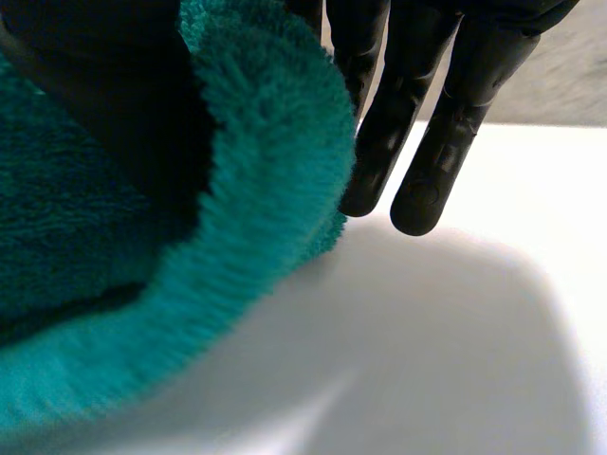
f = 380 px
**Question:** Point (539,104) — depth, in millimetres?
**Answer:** 499 mm.

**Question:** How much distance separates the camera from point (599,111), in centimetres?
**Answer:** 47 cm.

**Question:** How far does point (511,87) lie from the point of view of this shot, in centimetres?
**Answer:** 51 cm.

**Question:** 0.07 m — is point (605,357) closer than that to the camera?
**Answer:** No.

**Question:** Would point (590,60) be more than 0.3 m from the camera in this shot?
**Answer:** Yes.

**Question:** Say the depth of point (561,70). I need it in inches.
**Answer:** 19 in.

